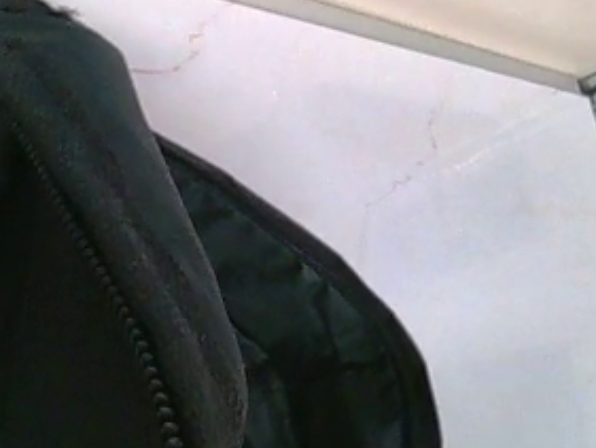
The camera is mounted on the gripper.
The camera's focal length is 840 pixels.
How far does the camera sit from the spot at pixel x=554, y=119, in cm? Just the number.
78.0
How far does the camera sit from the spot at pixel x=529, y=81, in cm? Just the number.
77.4
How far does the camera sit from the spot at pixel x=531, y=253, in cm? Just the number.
69.3
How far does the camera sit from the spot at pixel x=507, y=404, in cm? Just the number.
62.0
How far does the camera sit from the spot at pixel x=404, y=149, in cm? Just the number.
63.1
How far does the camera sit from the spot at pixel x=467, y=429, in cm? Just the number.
58.5
